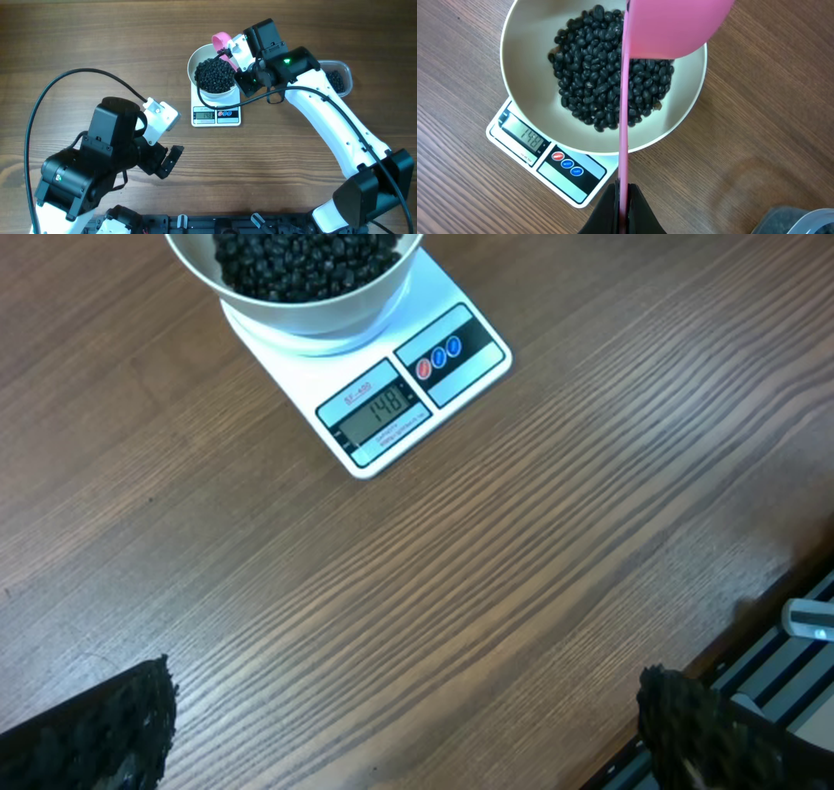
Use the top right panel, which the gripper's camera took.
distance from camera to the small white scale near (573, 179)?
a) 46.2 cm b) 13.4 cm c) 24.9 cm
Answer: c
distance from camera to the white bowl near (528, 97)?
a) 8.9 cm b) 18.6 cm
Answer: b
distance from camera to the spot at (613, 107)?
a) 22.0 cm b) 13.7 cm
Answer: a
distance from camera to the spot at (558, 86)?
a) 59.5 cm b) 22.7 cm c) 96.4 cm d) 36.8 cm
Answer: b
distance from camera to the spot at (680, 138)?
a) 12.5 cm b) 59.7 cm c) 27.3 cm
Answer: c
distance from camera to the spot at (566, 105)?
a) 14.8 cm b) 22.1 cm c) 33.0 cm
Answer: b
